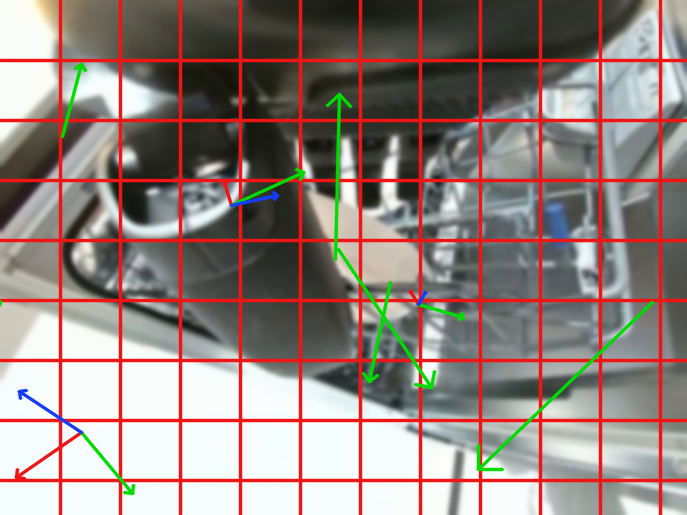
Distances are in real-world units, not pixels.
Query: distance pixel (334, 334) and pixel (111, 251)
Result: 24.9 cm.
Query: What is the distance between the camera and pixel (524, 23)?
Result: 4.3 cm.
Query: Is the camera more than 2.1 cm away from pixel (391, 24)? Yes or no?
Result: Yes.
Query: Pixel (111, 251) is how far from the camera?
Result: 25.9 cm.
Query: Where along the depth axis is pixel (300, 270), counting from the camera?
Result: 6.8 cm.
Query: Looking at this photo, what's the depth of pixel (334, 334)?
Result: 9.1 cm.
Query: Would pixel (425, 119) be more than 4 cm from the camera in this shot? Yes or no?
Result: Yes.
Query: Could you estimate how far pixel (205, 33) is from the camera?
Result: 4.1 cm.
